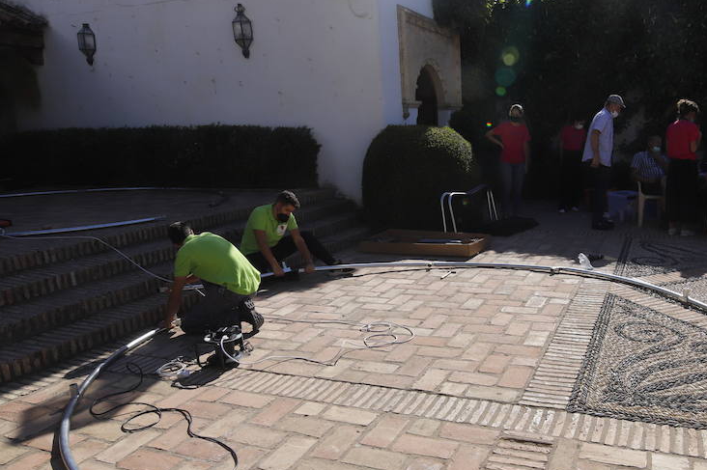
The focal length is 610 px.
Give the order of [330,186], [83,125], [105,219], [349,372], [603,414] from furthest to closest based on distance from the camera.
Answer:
[83,125], [330,186], [105,219], [349,372], [603,414]

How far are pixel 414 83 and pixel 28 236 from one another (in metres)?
6.16

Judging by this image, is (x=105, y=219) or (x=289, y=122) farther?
(x=289, y=122)

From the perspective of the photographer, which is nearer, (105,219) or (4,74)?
(105,219)

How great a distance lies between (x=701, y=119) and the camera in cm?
986

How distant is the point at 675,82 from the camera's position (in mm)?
10060

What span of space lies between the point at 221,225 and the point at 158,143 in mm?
3928

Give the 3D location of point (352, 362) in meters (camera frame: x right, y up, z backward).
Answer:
(0.01, -0.96, -4.64)

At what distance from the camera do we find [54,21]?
12.8 m

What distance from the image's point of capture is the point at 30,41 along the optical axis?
12726 mm

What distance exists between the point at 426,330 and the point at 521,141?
5261 mm

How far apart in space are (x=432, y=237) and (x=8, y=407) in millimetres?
5331

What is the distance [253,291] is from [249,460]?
2.11 metres

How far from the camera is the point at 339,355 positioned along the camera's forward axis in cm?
479

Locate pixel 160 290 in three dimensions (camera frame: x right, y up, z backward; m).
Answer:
(-1.87, -0.56, -6.49)

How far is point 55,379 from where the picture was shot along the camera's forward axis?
4.83 meters

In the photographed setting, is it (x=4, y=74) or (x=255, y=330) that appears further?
(x=4, y=74)

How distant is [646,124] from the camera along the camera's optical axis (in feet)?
34.6

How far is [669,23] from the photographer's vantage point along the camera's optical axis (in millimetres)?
10155

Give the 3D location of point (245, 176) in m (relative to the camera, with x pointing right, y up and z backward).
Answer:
(-1.73, 0.97, -10.78)

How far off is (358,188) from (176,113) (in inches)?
151

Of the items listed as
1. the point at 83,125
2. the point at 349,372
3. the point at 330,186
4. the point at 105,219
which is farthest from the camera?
the point at 83,125

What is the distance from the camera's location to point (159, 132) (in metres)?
11.4
